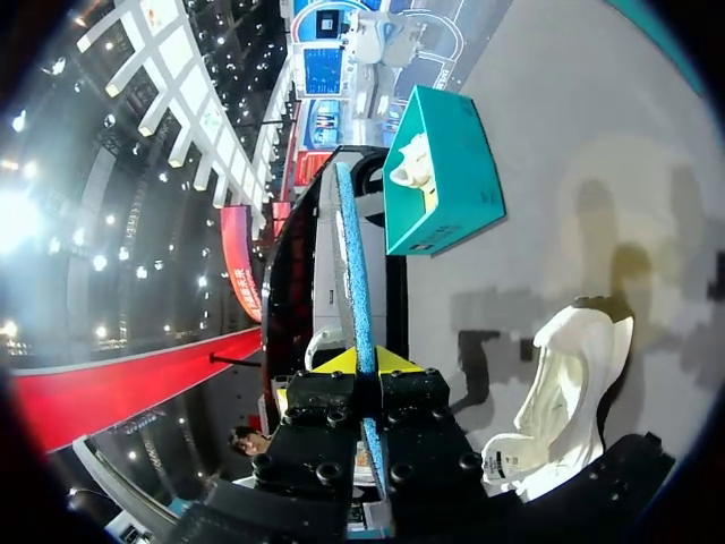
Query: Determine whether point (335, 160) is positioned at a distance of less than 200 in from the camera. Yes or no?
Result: Yes
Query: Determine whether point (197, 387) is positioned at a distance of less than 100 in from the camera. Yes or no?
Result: No
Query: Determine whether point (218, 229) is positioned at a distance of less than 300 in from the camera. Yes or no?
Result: Yes
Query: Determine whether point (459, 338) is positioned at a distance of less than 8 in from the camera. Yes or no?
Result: No
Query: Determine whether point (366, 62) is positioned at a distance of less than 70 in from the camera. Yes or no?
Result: No
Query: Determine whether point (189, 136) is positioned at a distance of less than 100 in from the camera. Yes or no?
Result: No
